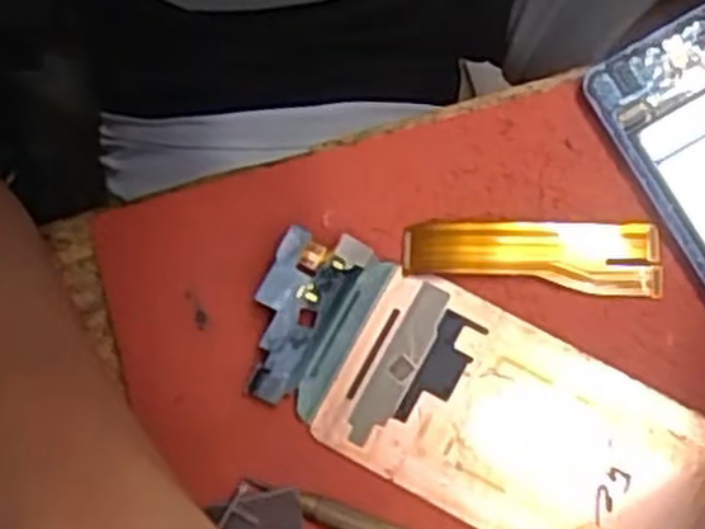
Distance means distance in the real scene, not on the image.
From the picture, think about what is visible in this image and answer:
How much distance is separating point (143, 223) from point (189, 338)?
4.4cm

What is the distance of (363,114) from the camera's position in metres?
0.550

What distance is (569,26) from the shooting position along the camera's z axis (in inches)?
19.25

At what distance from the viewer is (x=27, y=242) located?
1.125 feet

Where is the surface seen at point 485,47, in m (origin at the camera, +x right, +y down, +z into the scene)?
(0.083, -0.136, 0.587)

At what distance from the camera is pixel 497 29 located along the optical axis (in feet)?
1.871

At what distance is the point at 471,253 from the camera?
33.7 centimetres

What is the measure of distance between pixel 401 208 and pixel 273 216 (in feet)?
0.150

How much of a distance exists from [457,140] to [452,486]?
122 mm

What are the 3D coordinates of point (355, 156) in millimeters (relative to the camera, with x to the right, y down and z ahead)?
(2, -39, 350)

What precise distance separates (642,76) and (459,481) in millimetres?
156

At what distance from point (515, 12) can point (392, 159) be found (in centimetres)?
22.9

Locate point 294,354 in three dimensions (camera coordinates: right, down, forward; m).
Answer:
(-0.018, 0.030, 0.331)

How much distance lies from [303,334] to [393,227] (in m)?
0.049

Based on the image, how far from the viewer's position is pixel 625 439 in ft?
1.047

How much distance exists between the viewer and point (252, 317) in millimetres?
345

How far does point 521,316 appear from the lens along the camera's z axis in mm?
332

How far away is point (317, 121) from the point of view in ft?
1.809
